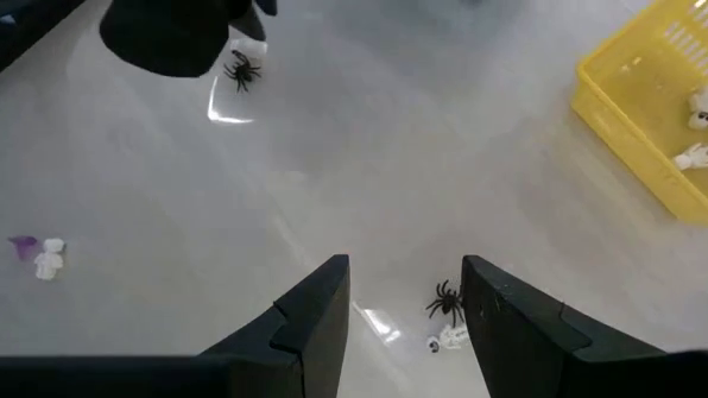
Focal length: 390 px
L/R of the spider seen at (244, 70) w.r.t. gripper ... left
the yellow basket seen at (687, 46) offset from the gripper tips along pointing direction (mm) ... 221
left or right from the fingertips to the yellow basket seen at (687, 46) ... right
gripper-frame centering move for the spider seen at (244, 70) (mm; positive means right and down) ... [-130, -54]
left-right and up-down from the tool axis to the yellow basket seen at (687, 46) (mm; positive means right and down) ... [225, -72]
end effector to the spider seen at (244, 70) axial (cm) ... 26.7
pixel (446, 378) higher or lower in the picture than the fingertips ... lower
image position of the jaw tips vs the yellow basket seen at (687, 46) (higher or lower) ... lower
